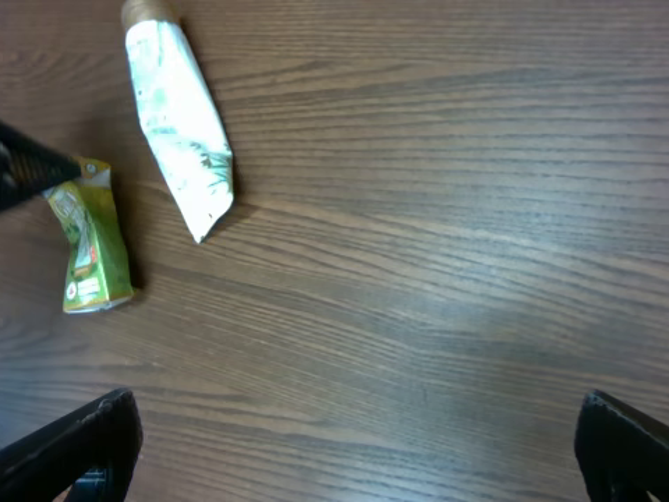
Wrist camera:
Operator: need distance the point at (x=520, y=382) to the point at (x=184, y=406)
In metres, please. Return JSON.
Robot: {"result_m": 0.280}
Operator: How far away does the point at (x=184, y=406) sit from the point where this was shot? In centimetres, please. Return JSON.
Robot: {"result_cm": 40.1}
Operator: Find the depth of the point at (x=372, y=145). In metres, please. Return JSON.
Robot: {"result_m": 0.353}
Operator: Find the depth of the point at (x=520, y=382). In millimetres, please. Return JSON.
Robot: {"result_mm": 303}
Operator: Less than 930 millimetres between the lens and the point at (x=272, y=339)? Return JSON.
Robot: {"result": true}
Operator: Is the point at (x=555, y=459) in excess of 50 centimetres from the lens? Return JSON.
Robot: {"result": false}
